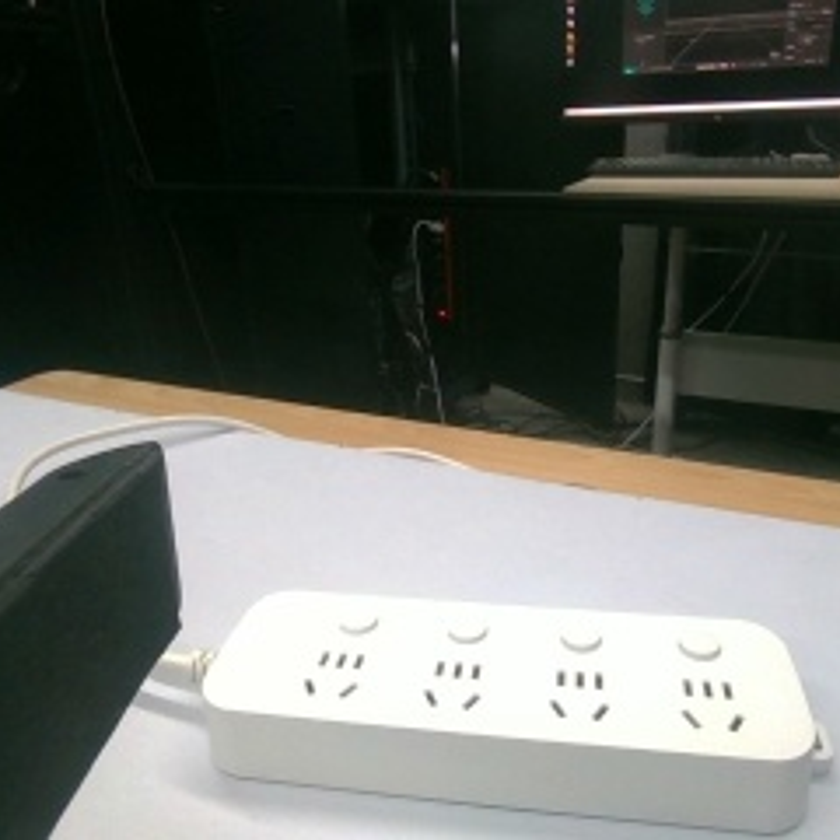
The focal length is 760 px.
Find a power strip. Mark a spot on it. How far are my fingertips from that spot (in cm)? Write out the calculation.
Where the fingertips would meet: at (507, 464), depth ~ 11.2 cm
Power strip: at (621, 715), depth ~ 24.3 cm
Ahead = object depth - fingertip depth = 24.3 - 11.2 = 13.1 cm
Right of the fingertips ~ 4.7 cm
Down from the fingertips ~ 8.8 cm
Straight-line distance = sqrt(ahead**2 + right**2 + down**2) = sqrt(13.1**2 + 4.7**2 + 8.8**2) = 16.5 cm
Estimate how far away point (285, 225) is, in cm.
162.5
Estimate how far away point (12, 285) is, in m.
1.31
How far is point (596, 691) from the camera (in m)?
0.25
